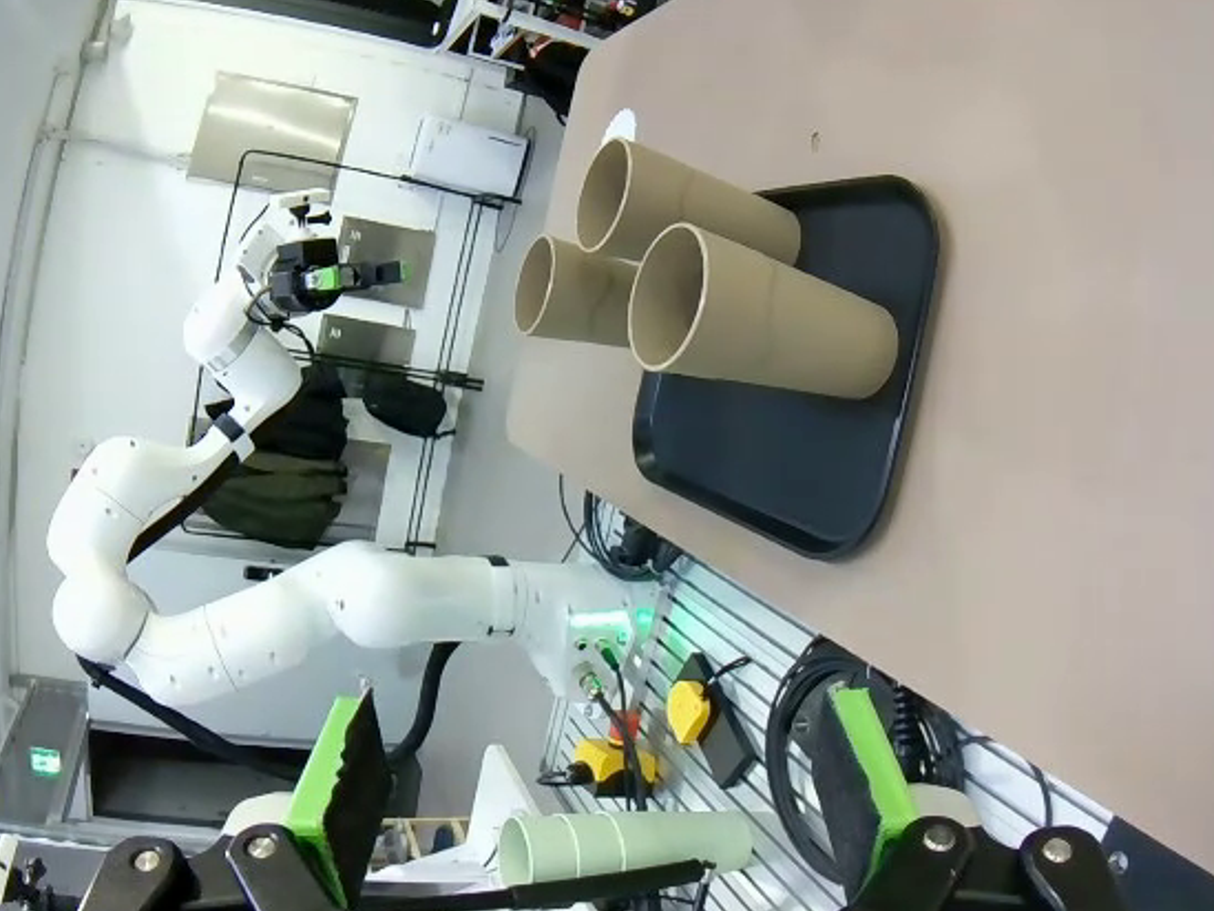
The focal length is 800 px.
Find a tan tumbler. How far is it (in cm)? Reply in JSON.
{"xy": [719, 312], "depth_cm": 41.1}
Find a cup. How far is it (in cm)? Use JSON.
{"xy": [571, 295], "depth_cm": 62.4}
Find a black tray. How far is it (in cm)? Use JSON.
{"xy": [788, 463], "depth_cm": 57.6}
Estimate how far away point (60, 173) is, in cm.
341.8
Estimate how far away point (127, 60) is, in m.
3.399
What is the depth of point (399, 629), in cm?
91.4
